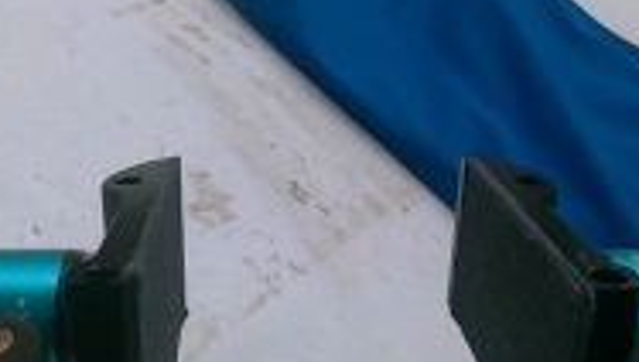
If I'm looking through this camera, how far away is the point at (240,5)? It's 29.6 centimeters away.
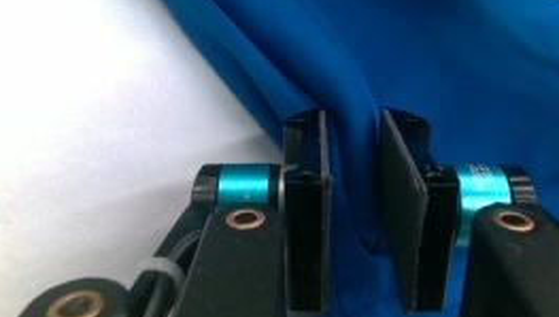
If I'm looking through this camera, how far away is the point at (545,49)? It's 16.6 centimeters away.
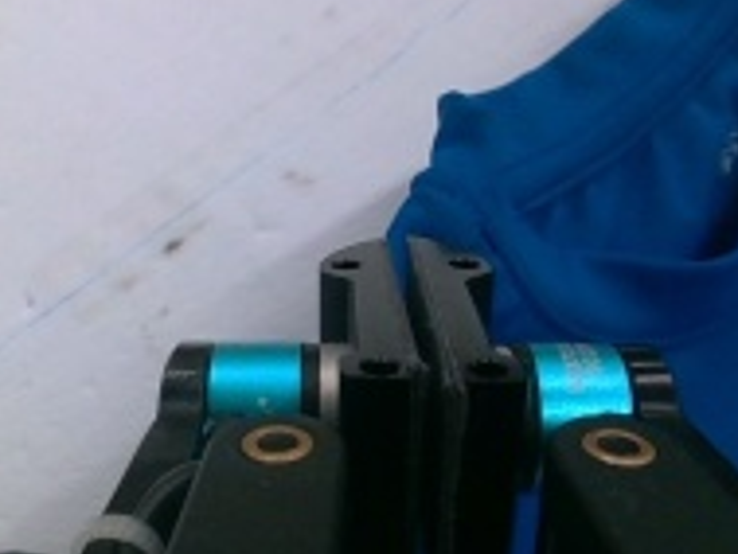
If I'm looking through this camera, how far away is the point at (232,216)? It's 17.8 centimeters away.
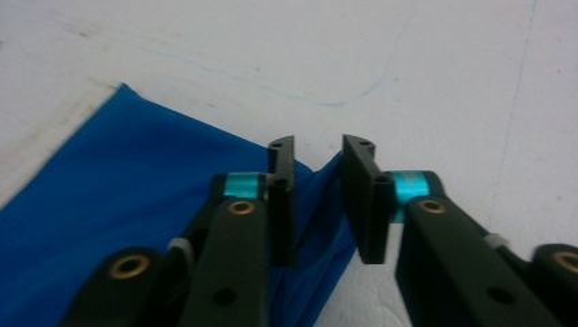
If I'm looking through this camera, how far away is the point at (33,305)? It's 11.1 centimeters away.
